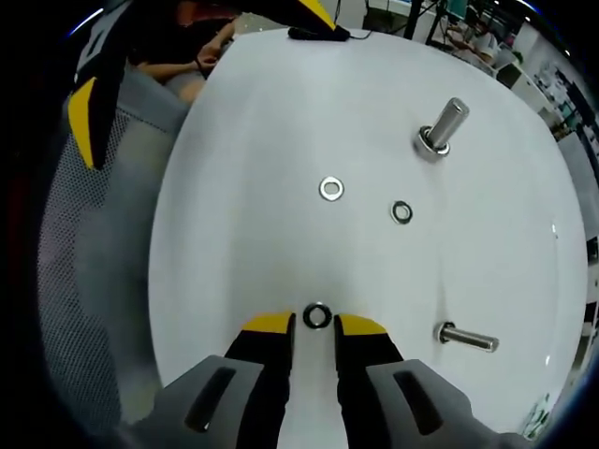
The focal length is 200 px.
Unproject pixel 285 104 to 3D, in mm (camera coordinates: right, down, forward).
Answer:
(-22, -128, 174)

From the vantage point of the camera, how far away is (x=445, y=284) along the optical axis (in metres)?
0.12

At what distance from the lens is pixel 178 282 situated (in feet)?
0.43

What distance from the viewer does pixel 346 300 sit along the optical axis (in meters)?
0.13

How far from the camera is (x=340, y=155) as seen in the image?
155 mm

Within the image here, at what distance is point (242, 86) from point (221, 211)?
167 millimetres

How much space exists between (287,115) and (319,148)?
0.05 m

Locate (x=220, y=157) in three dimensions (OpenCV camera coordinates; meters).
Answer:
(-0.078, -0.064, 0.159)

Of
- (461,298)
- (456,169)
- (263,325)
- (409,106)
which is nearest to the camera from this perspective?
(263,325)

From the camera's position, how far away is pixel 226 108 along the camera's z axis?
178mm

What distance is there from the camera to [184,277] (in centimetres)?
13.2

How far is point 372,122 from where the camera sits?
0.17 metres

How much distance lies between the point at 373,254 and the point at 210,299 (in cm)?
12.3

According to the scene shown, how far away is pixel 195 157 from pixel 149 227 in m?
0.09

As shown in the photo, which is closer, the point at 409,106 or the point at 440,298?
the point at 440,298

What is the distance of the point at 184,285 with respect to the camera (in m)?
0.13

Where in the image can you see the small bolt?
[466,336]

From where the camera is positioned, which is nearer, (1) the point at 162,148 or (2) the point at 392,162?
(2) the point at 392,162
